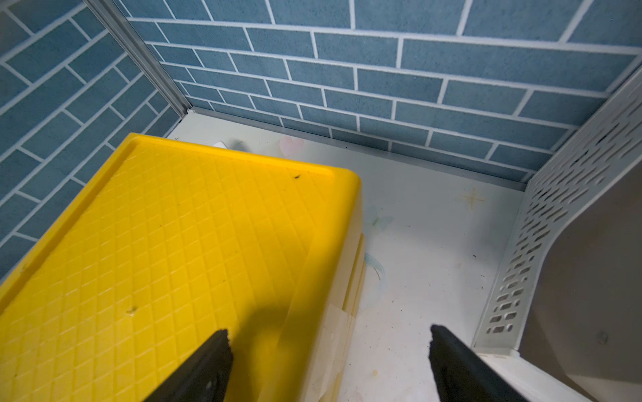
### What's the distance between the point at (496, 322) and the file rack at pixel (533, 239)? Roughly is fine.
approx. 10 cm

### Work out whether the file rack at pixel (533, 239) or the point at (124, 267) is the more distant one.
the file rack at pixel (533, 239)

### Depth comparison between the point at (457, 204) and the point at (274, 211): which is farther?
the point at (457, 204)

### Of the point at (183, 257) and the point at (390, 252), is the latter farther from the camera?
yes

